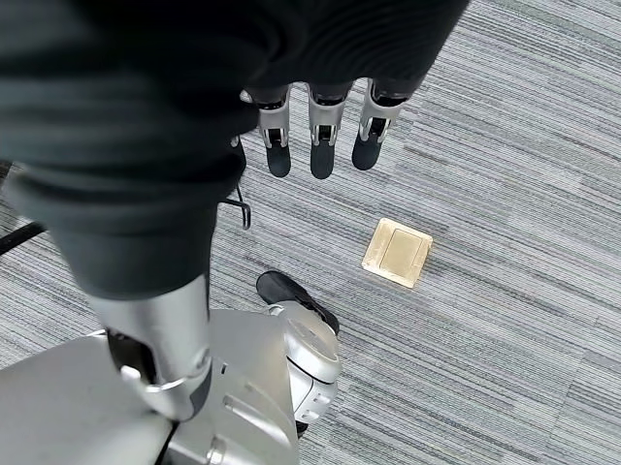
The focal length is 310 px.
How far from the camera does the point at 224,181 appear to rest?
62 mm

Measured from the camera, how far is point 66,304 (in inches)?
24.32

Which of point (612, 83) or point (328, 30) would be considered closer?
point (328, 30)

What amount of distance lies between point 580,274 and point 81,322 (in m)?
0.959

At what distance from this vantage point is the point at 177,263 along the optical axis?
6.7 cm

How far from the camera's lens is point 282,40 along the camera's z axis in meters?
0.059

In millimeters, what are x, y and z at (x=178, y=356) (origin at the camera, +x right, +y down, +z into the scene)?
(-31, 30, 81)

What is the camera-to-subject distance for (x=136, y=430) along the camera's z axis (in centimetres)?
8.2

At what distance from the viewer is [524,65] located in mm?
607

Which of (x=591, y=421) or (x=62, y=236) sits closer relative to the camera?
(x=62, y=236)

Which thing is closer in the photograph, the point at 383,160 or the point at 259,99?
the point at 259,99

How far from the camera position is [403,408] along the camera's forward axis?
1.894 feet

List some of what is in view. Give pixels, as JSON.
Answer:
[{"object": "brass floor plate", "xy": [397, 252]}]

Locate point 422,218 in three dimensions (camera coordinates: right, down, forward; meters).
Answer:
(0.245, -0.052, 0.595)

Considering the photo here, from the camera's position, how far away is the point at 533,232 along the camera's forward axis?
0.583 metres

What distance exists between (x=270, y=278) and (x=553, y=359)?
1.784ft

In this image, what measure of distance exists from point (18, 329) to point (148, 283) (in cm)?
79.6

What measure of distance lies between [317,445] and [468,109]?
713mm
